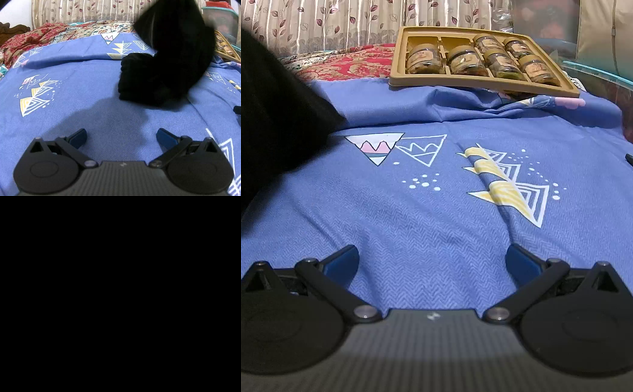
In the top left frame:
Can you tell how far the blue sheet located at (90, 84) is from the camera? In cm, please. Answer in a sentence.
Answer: The blue sheet located at (90, 84) sits 23.2 centimetres from the camera.
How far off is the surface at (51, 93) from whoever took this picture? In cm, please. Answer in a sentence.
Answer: The depth of the surface at (51, 93) is 20.4 centimetres.
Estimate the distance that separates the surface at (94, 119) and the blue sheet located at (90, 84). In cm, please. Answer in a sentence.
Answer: Taking depth into account, the surface at (94, 119) and the blue sheet located at (90, 84) are 10.3 centimetres apart.
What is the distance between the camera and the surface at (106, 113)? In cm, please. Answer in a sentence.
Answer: The photo places the surface at (106, 113) at a depth of 16.5 centimetres.
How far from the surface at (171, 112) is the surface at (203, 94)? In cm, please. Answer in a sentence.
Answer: Between the surface at (203, 94) and the surface at (171, 112), the distance is 10.9 centimetres.
